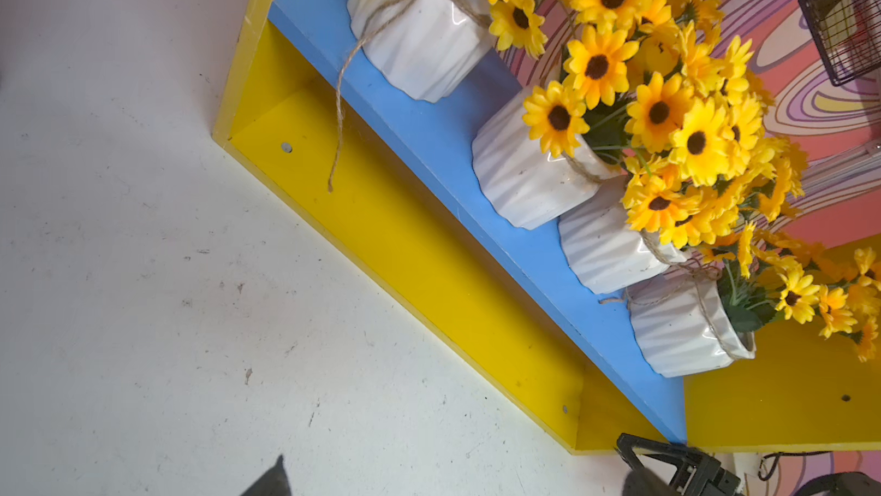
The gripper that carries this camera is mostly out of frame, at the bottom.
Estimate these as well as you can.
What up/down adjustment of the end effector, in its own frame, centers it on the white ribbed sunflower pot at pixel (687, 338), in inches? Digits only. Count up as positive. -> -4.0
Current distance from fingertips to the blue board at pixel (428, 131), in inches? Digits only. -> 8.7
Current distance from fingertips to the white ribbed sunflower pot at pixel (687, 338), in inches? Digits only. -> 12.1
